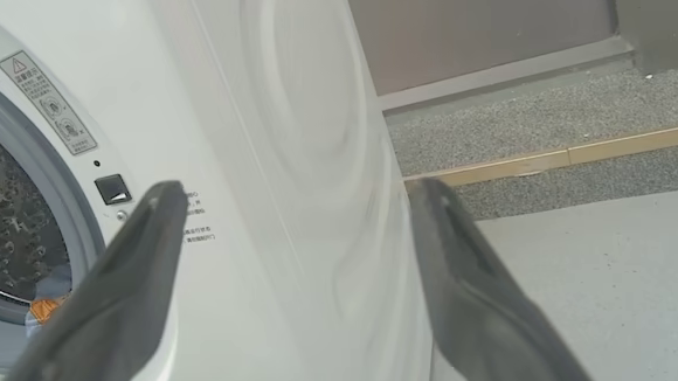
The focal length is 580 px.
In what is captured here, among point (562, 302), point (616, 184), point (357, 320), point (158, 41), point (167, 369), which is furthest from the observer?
point (616, 184)

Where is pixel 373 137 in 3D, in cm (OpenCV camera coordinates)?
(4.1, -6.8, 72.7)

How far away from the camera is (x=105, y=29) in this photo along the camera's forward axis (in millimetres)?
327

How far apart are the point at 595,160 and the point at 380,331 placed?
1.867ft

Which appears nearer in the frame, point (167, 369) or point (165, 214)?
point (165, 214)

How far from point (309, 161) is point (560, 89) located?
0.848 m

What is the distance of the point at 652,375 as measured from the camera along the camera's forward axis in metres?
0.717

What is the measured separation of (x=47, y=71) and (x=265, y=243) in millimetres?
187

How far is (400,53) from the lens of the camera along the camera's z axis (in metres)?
1.330

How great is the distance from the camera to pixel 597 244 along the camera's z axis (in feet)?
3.083

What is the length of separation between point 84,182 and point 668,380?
668 mm

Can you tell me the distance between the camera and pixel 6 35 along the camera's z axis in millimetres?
356

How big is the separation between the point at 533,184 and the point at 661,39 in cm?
38.1

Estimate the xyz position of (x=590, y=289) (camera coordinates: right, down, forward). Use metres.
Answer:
(0.355, 0.137, 0.866)

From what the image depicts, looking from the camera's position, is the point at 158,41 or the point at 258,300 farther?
the point at 258,300

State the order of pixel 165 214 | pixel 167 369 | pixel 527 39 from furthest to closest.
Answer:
pixel 527 39
pixel 167 369
pixel 165 214

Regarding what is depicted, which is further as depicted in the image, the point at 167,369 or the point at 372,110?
the point at 372,110

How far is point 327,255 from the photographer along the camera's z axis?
51.9 cm

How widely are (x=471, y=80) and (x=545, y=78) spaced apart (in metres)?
0.151

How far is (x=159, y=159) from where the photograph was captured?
36.7 cm

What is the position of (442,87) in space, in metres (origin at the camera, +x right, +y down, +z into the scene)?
(0.230, -0.235, 1.298)

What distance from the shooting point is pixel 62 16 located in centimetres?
32.7

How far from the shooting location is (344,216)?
57.3 cm
